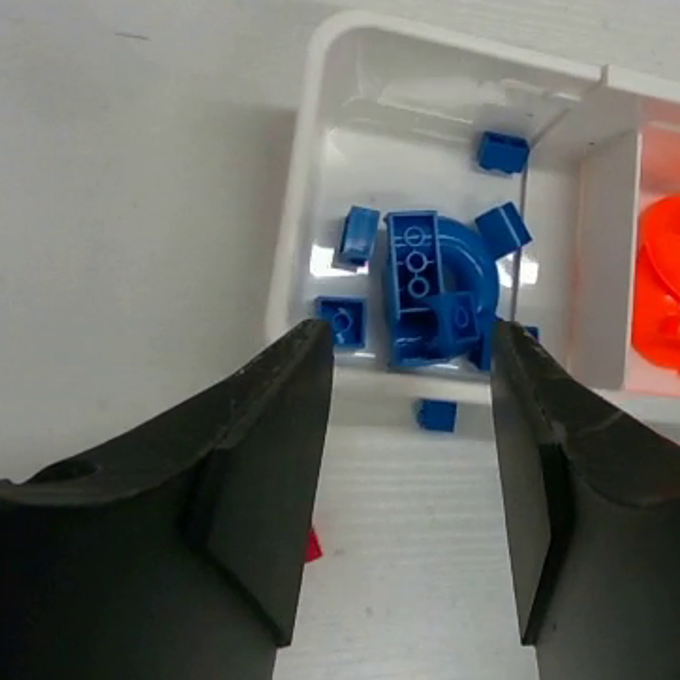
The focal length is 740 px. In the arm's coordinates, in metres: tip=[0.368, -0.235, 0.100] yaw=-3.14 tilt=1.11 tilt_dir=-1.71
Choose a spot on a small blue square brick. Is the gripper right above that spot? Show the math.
Small blue square brick: pixel (342, 307)
Spot straight below the gripper: (354, 363)
Offset right in the image ≈ -0.005 m
Offset up in the image ≈ 0.017 m
Image right, in the arm's axes = (cos(yaw), sin(yaw)) = (cos(-3.14), sin(-3.14)) = (-1.000, -0.002)
Image up, in the arm's axes = (-sin(yaw), cos(yaw)) = (0.002, -1.000)
Move = offset right * image right + offset up * image up = -0.005 * (-1.000, -0.002) + 0.017 * (0.002, -1.000) = (0.005, -0.017) m
Target = tip + move = (0.368, -0.235) + (0.005, -0.017) = (0.373, -0.252) m
Length of the move = sqrt(0.005^2 + (-0.017)^2) = 0.018 m
Lined up (within 0.02 m)? 0.018 < 0.02, so yes
